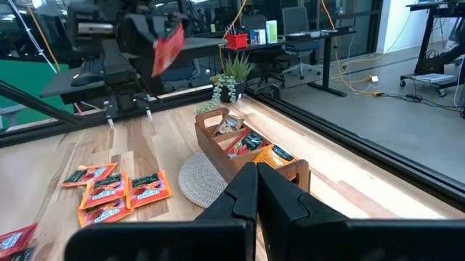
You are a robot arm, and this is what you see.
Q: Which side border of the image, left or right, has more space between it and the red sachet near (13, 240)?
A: Right.
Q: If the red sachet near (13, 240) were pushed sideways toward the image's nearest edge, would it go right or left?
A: Left.
